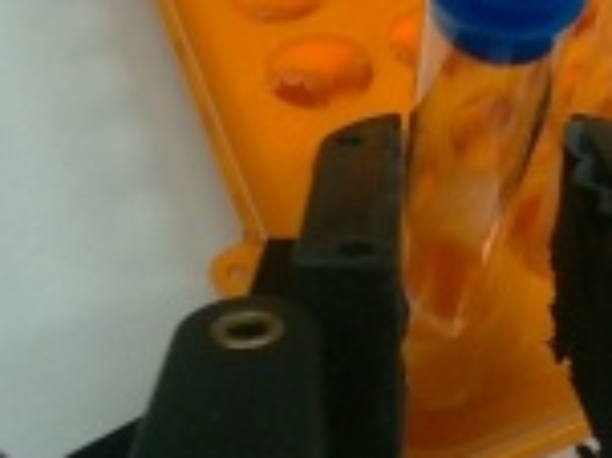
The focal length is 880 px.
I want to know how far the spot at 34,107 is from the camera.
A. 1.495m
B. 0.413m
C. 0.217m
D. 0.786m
C.
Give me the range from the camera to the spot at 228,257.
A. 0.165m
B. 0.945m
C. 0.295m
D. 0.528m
A.
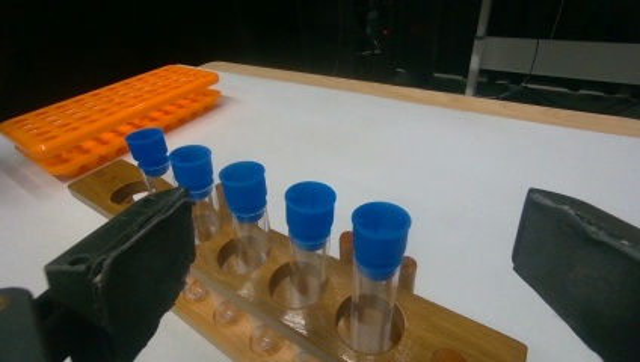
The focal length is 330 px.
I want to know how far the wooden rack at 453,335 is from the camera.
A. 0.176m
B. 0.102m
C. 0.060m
B.
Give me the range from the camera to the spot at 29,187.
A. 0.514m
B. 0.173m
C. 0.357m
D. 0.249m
C.
